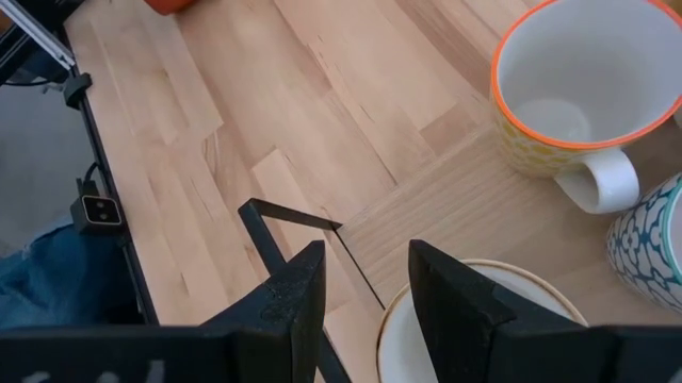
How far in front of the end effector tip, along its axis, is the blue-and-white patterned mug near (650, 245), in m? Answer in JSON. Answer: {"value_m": 0.043}
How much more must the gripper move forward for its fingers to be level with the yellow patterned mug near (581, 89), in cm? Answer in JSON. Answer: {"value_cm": 15.5}
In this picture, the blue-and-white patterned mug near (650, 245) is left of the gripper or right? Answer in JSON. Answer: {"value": "right"}
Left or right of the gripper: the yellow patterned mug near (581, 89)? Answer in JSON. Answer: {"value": "right"}
